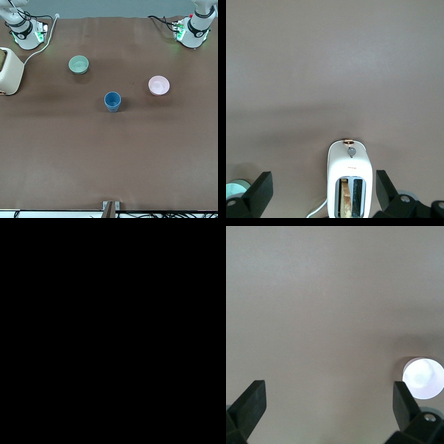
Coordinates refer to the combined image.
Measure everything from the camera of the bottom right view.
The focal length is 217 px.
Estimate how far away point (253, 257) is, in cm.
60.9
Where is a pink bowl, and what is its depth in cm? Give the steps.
Pixel: (424, 378)
Edges: (412, 359), (437, 394)
Span in the image = sqrt((437 - 412)^2 + (394 - 359)^2) = 43 px
Real span ≈ 12.4 cm
Depth = focal length * real span / span in the image = 217 * 12.4 / 43 = 62.6 cm
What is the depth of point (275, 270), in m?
0.61
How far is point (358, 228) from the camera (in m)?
0.59
